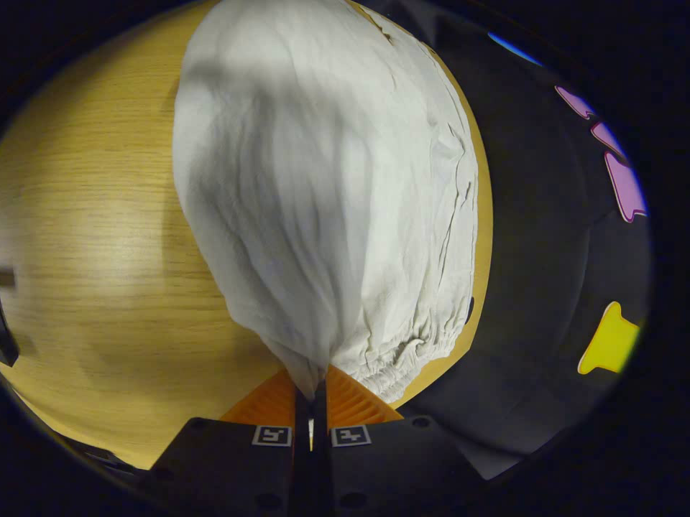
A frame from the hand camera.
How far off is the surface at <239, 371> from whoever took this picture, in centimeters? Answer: 12.1 cm
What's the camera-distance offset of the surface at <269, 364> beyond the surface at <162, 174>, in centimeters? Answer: 5.3 cm
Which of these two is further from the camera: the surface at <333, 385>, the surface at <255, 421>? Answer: the surface at <333, 385>
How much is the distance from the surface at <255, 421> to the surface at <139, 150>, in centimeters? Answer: 15.6 cm
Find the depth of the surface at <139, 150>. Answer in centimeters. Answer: 7.0 cm
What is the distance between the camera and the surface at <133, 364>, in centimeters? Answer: 7.5 cm
